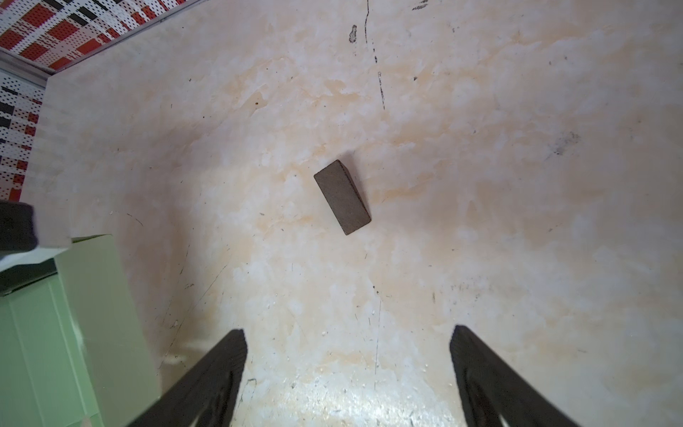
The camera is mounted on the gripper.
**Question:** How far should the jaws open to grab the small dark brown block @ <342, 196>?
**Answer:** About 3.1 cm.

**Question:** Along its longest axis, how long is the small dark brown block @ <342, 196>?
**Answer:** About 6.4 cm.

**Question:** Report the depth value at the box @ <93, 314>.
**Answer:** About 20.2 cm.

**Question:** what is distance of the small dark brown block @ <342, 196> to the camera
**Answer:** About 23.2 cm.

